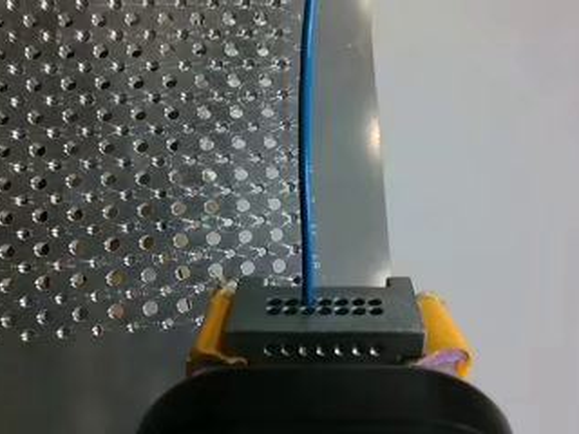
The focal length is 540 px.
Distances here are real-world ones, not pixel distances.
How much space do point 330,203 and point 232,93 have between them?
0.308ft

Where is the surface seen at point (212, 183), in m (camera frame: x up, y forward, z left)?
(0.021, 0.345, 0.048)

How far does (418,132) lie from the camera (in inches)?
14.49

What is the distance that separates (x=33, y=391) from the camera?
12.78 inches

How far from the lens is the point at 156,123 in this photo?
1.136ft

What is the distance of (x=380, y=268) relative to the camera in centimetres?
34.8

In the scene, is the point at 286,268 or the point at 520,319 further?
the point at 520,319

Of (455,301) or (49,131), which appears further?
(455,301)

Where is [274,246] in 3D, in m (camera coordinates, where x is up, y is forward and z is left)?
(-0.019, 0.344, 0.010)

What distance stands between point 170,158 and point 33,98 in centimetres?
8.8

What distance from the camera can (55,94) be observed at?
343 mm

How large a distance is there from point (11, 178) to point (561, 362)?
382 millimetres

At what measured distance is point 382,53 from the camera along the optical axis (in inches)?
14.47

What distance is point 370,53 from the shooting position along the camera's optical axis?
1.189ft

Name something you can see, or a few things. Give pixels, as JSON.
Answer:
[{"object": "blue cable", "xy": [306, 136]}, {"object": "black connector", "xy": [324, 320]}]

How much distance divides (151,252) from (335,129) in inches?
5.52

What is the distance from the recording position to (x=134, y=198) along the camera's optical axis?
0.341 m
